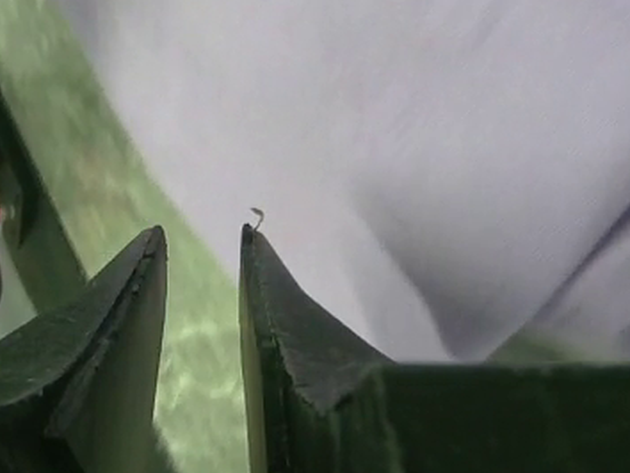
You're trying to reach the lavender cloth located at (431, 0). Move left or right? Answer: For the lavender cloth located at (431, 0), it's right.
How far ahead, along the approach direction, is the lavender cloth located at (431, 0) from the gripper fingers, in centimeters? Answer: That'd be 5.1 centimeters.
